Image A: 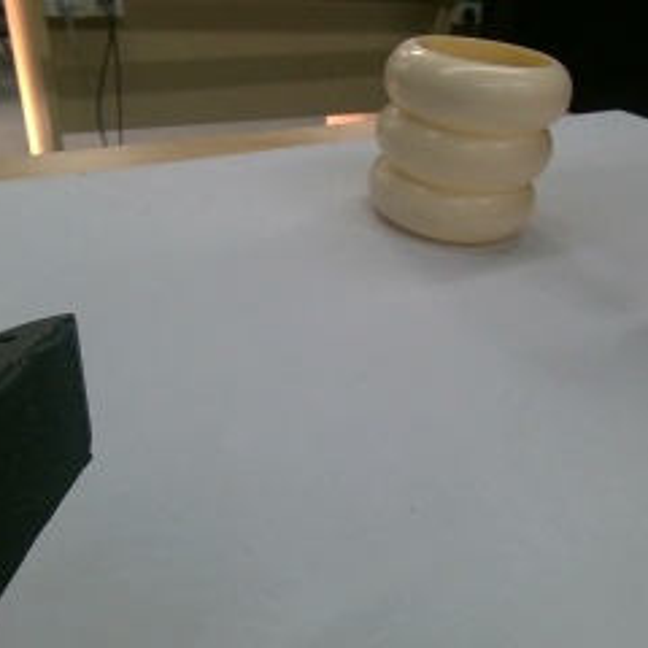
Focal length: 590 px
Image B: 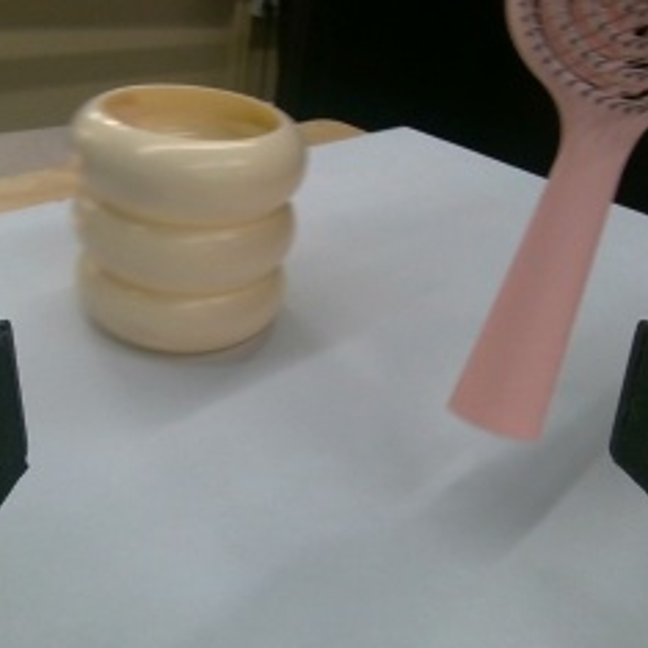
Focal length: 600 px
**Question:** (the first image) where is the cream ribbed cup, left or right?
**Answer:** Right

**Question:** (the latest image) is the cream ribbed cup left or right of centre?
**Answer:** Left

